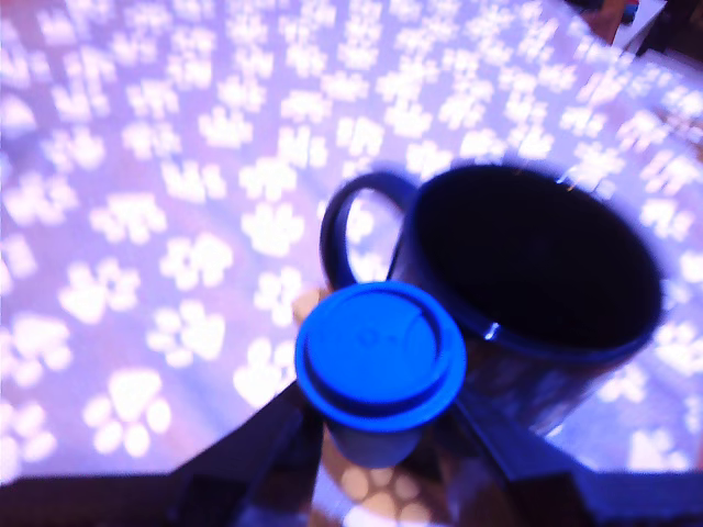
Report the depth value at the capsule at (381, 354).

roughly 3.8 in

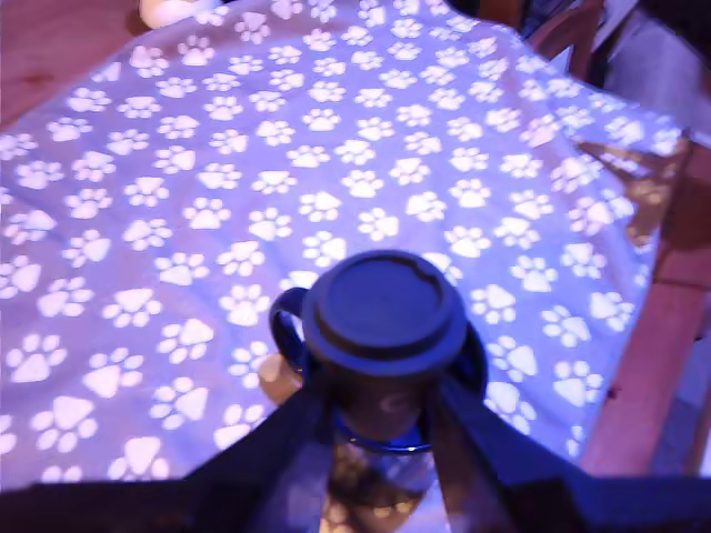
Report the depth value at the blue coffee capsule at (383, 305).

roughly 4.1 in

